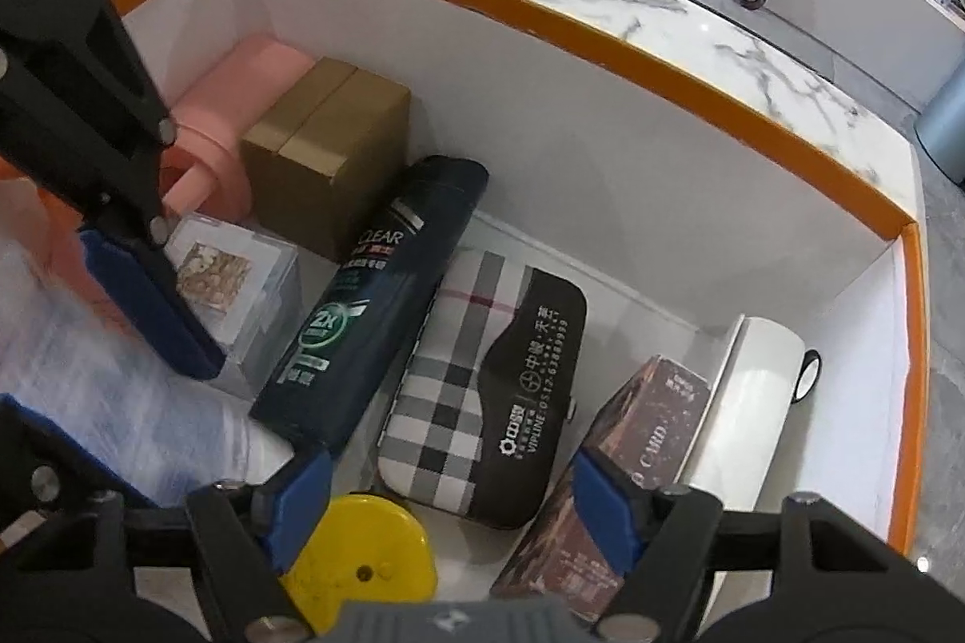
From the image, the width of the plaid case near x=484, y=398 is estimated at 6.3 cm.
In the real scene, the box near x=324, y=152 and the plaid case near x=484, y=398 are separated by 11.0 cm, point to point.
